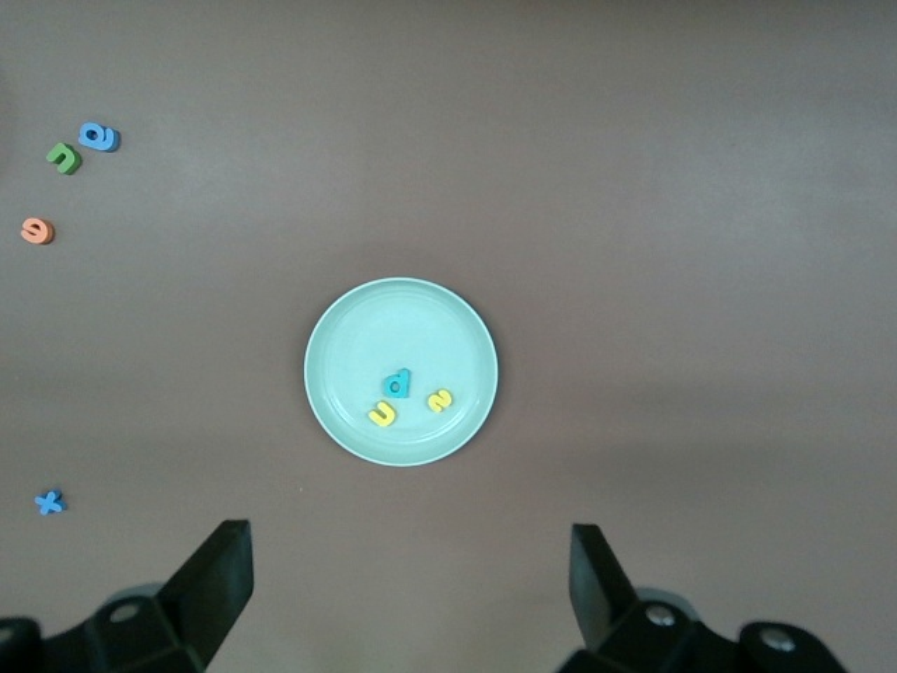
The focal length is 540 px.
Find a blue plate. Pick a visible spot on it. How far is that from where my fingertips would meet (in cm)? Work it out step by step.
Where the fingertips would meet: pixel (416, 536), depth ~ 16.4 cm
Blue plate: pixel (402, 344), depth ~ 57.1 cm
Forward = object depth - fingertip depth = 57.1 - 16.4 = 40.7 cm
Right of the fingertips ~ -4.1 cm
Down from the fingertips ~ -5.4 cm
Total distance = sqrt(forward**2 + right**2 + down**2) = sqrt(40.7**2 + (-4.1)**2 + (-5.4)**2) = 41.3 cm
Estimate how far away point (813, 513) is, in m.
0.605
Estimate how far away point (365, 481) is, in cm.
60.0
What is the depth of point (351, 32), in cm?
52.9
